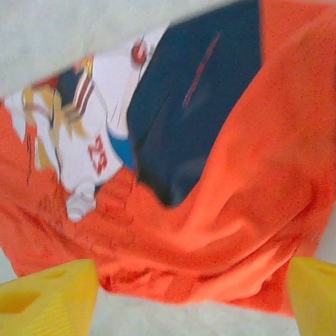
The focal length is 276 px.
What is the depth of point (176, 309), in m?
0.275
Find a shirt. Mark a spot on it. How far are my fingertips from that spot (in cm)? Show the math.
Where the fingertips would meet: pixel (191, 272), depth ≈ 9.3 cm
Shirt: pixel (274, 176), depth ≈ 17.2 cm
Ahead = object depth - fingertip depth = 17.2 - 9.3 = 7.9 cm
Right of the fingertips ≈ 5.3 cm
Down from the fingertips ≈ -3.1 cm
Total distance = sqrt(ahead^2 + right^2 + down^2) = sqrt(7.9^2 + 5.3^2 + (-3.1)^2) = 10.0 cm
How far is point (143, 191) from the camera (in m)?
0.237
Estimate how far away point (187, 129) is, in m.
0.208
